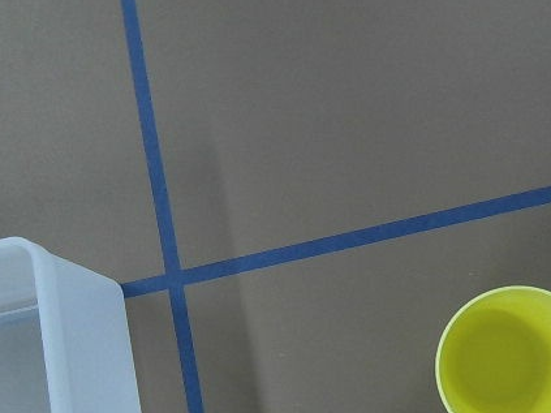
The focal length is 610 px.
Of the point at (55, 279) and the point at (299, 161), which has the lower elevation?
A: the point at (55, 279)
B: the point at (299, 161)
B
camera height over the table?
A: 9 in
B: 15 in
B
